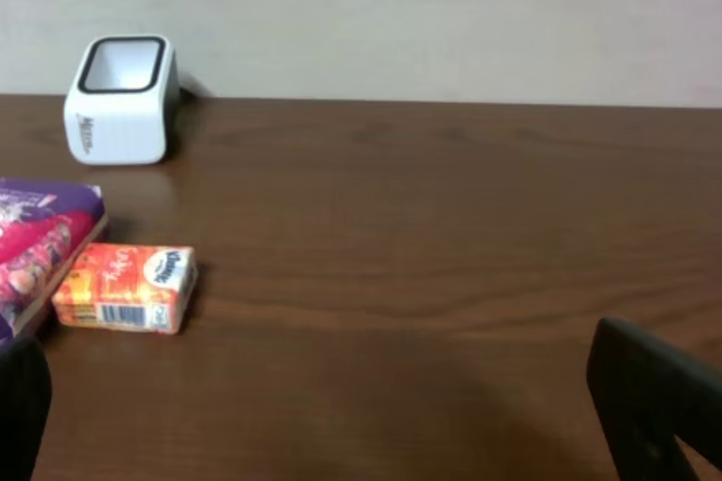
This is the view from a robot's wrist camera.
Guess the length of the bar wrapper at (126, 285). Report lengths in m. No need to be exact. Number only.
0.07
How wide is the bar wrapper at (126, 285), so I know how far to open the claw? Report lengths in m. No need to be exact. Number only.
0.05
